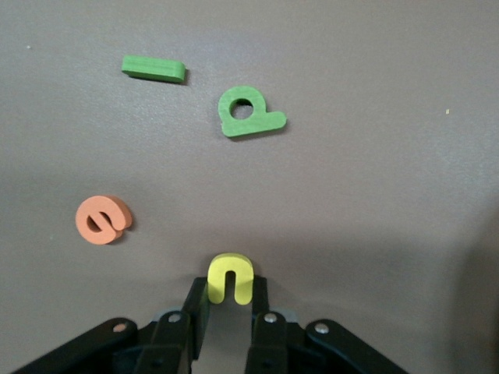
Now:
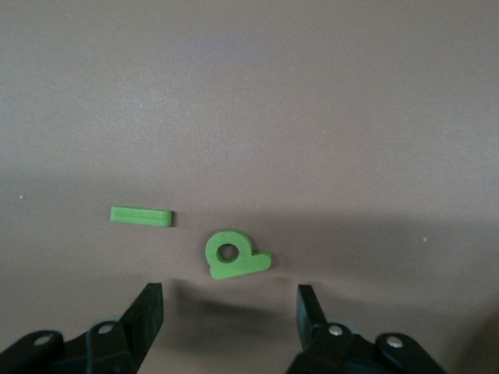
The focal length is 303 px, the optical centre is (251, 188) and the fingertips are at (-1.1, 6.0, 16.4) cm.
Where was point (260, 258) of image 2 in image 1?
[274, 115]
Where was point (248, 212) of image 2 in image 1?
[264, 71]
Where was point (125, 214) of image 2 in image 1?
[138, 63]
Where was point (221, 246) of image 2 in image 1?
[234, 101]
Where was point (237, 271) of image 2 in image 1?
[251, 128]
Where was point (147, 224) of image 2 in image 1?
[160, 74]
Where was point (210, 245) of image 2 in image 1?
[224, 99]
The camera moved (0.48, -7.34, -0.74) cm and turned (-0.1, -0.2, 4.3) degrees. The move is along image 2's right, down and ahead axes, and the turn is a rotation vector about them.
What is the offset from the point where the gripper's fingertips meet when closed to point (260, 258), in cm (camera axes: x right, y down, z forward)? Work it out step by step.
Same point in image 1: (274, 115)
Lens distortion: small
With the camera's turn undone = (274, 115) rotated by (0.1, 0.2, -4.3) degrees = (270, 113)
Parallax in y = 113 − 258 = -145 px
Pixels from centre = 113 − 188 = -75 px
Depth = (focal length × move down − pixels from centre × move ahead) / parallax = (303 × (-7.34) − (-75) × (-0.74)) / (-145) = (-2224.02 − 55.5) / (-145) = -2279.52 / (-145) = 15.7 cm
Right of the camera = (x − centre x) × depth / focal length = (260 − 251) × 15.7 / 303 = 0.5 cm
Down from the camera = (y − centre y) × depth / focal length = (258 − 188) × 15.7 / 303 = 3.6 cm
From the fingertips = (right, down, depth) − fingertips = (0.5, 3.6, 15.7) − (-1.1, 6.0, 16.4) = (1.6, -2.4, -0.7) cm
Between the fingers? no
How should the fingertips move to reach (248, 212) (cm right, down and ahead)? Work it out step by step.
Same point in image 1: (264, 71)
Lens distortion: small
With the camera's turn undone = (264, 71) rotated by (0.1, 0.2, -4.3) degrees = (256, 70)
Parallax in y = 70 − 212 = -142 px
Pixels from centre = 70 − 188 = -118 px
Depth = (focal length × move down − pixels from centre × move ahead) / parallax = (303 × (-7.34) − (-118) × (-0.74)) / (-142) = (-2224.02 − 87.32) / (-142) = -2311.34 / (-142) = 16.3 cm
Right of the camera = (x − centre x) × depth / focal length = (248 − 251) × 16.3 / 303 = -0.2 cm
Down from the camera = (y − centre y) × depth / focal length = (212 − 188) × 16.3 / 303 = 1.3 cm
From the fingertips = (right, down, depth) − fingertips = (-0.2, 1.3, 16.3) − (-1.1, 6.0, 16.4) = (0.9, -4.7, -0.1) cm
Between the fingers? no
